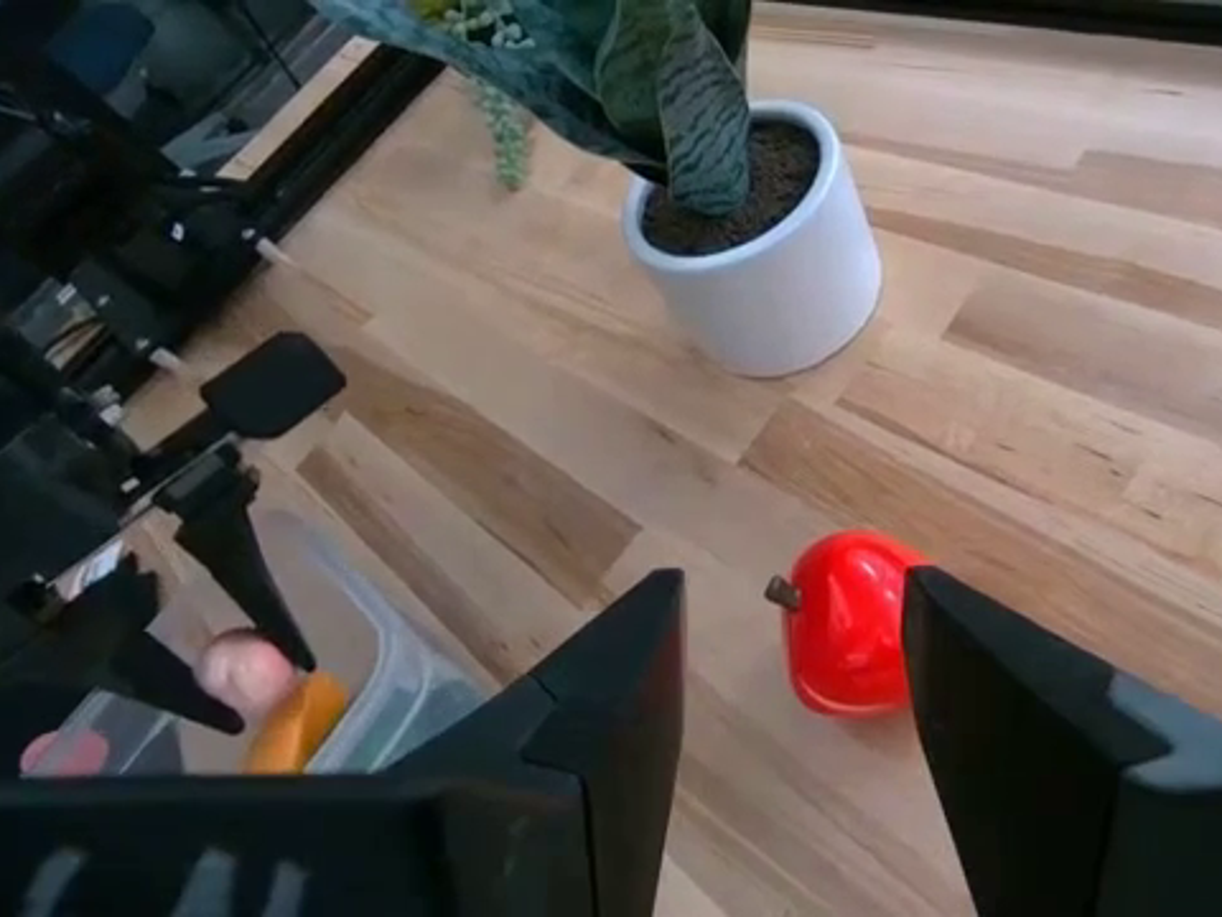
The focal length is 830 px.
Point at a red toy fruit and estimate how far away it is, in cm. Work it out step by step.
Position in the image: (843, 625)
Edge pixels: (827, 715), (851, 530)
Span in pixels = √((851 − 827)² + (715 − 530)²) = 187 px
True span ≈ 5.8 cm
Distance from the camera = focal length × true span ÷ span in pixels = 830 × 5.8 ÷ 187 = 25.7 cm
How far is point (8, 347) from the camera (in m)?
0.24
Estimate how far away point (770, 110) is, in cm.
34.5
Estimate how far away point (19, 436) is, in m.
0.24
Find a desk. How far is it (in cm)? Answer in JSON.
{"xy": [1169, 332], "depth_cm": 30.9}
